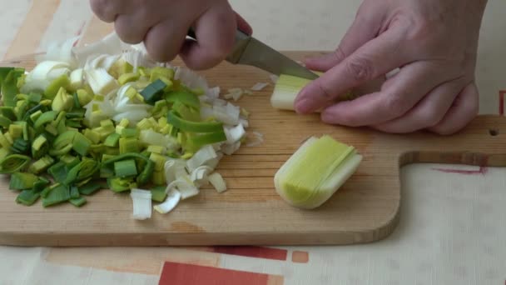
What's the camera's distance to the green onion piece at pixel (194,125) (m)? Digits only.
0.665
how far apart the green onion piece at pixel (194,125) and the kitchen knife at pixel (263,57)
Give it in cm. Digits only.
8.9
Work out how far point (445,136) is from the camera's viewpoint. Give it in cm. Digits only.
68.9
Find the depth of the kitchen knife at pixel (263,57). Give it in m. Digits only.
0.717
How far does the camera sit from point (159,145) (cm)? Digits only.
67.3
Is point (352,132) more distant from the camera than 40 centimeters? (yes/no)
yes
